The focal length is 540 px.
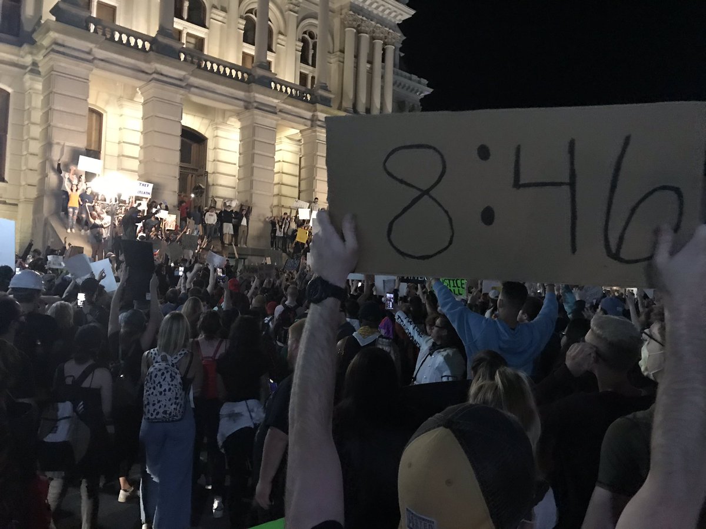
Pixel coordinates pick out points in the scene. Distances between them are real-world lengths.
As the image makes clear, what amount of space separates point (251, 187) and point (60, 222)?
8.96 metres

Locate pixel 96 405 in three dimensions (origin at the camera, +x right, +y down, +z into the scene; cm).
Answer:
(-200, 110, 421)

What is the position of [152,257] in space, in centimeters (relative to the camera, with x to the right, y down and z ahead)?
(-238, -9, 638)

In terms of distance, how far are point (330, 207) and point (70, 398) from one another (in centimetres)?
345

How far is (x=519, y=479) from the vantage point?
43.4 inches

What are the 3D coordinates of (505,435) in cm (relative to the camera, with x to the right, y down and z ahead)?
(32, 36, 115)

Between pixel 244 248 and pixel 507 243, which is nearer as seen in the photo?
pixel 507 243

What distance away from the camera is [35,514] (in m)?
2.88

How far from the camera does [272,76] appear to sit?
2520cm

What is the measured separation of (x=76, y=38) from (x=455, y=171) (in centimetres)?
2121

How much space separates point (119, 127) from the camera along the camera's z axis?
22906 mm

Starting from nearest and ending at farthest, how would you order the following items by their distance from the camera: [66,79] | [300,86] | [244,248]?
[66,79] → [244,248] → [300,86]

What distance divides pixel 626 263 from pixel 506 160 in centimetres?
45

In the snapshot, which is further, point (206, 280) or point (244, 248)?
point (244, 248)

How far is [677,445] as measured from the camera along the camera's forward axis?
3.78 ft

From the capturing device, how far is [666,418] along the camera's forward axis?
118 centimetres

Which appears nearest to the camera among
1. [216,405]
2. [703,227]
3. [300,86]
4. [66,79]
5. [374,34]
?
[703,227]

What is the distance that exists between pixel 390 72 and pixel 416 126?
110 feet

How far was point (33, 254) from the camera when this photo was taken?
1451 cm

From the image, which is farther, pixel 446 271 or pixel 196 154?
pixel 196 154

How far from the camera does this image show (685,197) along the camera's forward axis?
4.58ft

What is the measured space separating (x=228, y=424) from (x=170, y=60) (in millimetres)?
19991

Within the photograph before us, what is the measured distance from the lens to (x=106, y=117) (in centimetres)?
2262
